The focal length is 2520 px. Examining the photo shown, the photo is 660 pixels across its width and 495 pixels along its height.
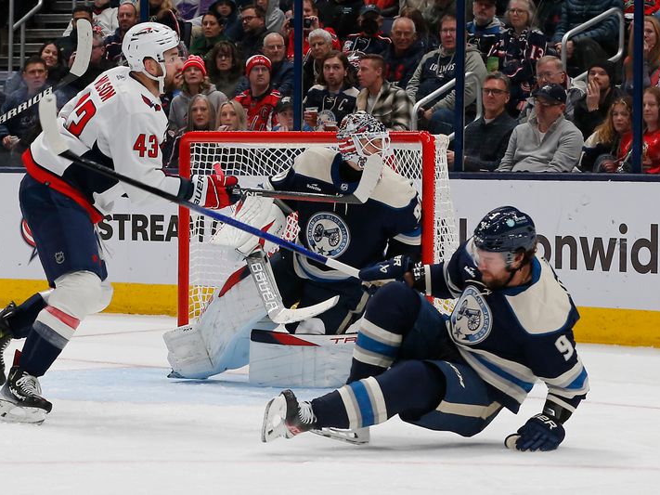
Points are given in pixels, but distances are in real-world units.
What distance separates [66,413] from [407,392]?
1.77m

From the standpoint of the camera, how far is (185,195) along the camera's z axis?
7.30 meters

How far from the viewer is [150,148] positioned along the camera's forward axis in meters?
7.23

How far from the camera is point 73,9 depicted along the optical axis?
1536 centimetres

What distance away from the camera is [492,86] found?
11986 millimetres

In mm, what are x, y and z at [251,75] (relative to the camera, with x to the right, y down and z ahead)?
(-422, -919, 13483)

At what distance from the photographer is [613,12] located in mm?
12191

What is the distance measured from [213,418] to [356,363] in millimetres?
1154

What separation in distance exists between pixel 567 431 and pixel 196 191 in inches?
51.3

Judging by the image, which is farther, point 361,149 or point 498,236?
point 361,149

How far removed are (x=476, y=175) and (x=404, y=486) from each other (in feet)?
21.1

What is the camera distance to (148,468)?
5655 mm

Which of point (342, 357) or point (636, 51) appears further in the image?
point (636, 51)

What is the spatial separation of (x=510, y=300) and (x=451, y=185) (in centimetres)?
582

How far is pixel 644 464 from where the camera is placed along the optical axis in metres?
6.00

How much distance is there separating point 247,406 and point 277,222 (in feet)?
4.09

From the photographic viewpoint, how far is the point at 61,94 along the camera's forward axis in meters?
14.2

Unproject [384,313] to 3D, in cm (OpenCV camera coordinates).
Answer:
(13, 16, 601)

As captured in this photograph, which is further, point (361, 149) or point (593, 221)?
point (593, 221)

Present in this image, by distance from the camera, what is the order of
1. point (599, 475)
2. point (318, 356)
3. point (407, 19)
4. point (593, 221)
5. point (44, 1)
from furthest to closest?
point (44, 1) > point (407, 19) > point (593, 221) > point (318, 356) > point (599, 475)

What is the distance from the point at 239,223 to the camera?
24.2 ft

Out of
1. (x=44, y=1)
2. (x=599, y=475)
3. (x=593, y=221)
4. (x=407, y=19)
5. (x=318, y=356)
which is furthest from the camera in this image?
(x=44, y=1)

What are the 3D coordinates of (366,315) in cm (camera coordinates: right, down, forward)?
(9, 16, 611)
